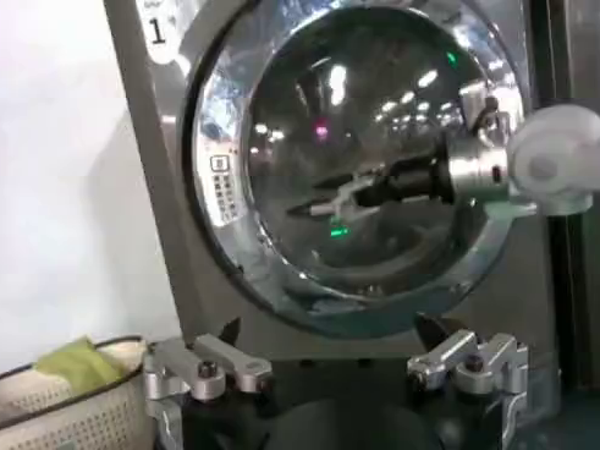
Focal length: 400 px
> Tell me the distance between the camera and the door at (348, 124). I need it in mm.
611 mm from the camera.
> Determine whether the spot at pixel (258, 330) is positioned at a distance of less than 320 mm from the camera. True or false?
false
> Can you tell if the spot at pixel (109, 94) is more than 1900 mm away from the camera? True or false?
false
